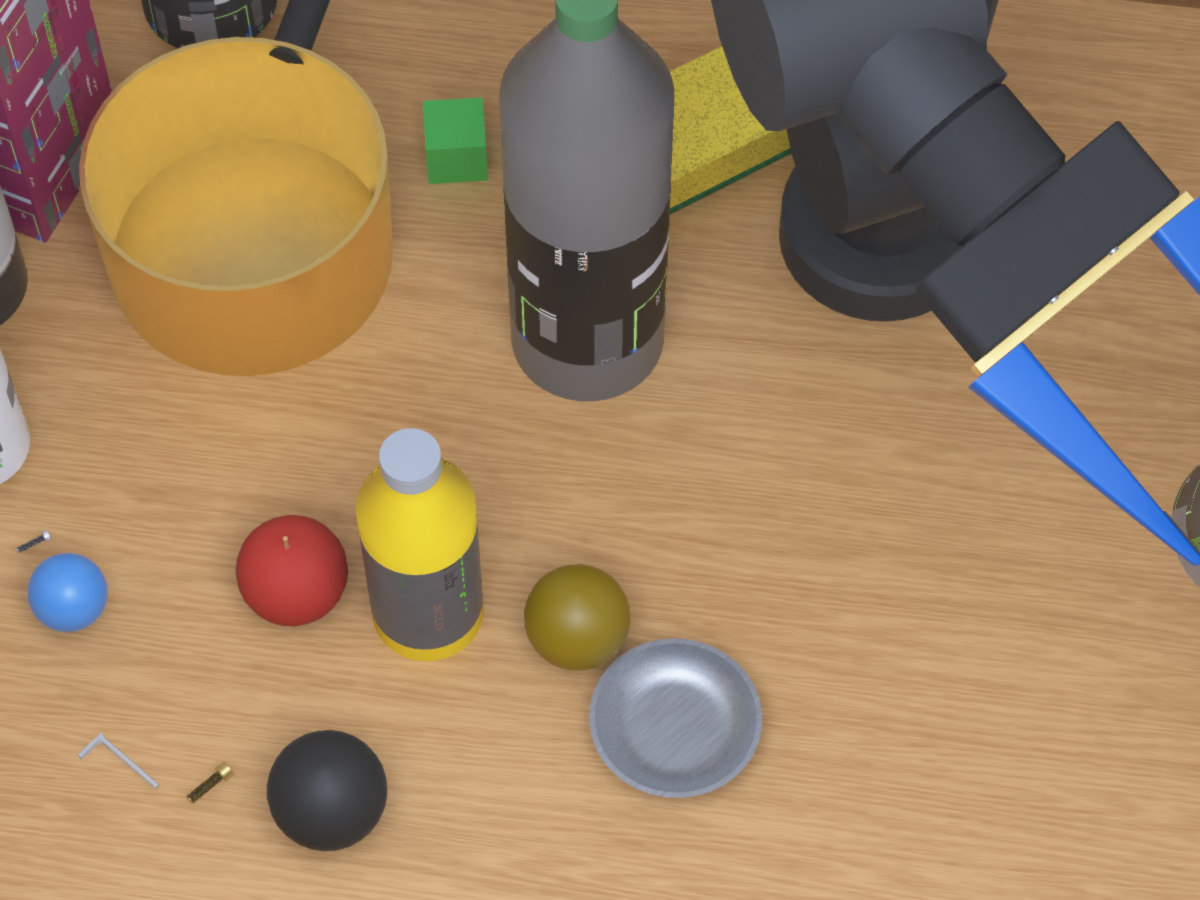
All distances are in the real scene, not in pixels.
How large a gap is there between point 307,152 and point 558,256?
0.266 meters

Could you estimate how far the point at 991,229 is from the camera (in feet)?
4.028

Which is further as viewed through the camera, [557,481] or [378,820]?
[557,481]

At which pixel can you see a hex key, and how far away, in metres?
(120,755), 1.491 metres

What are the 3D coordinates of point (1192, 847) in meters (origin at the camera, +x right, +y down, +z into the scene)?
(0.308, 0.207, 1.472)

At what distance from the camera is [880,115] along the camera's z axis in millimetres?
1227

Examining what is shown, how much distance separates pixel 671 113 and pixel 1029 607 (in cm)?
34.6

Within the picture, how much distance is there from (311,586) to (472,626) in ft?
0.295

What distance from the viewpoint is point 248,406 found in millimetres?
1598

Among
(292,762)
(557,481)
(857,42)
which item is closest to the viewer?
(857,42)

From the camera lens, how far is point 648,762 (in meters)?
1.489

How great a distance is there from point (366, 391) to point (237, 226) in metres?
0.135

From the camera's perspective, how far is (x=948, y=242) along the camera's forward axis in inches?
63.43

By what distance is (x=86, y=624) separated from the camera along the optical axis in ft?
4.955

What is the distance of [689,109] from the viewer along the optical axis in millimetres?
1653

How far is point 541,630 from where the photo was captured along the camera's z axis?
148.3 cm

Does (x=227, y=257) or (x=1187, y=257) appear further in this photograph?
(x=227, y=257)

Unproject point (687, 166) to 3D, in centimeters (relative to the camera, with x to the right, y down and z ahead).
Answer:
(5.1, -16.4, 163.3)
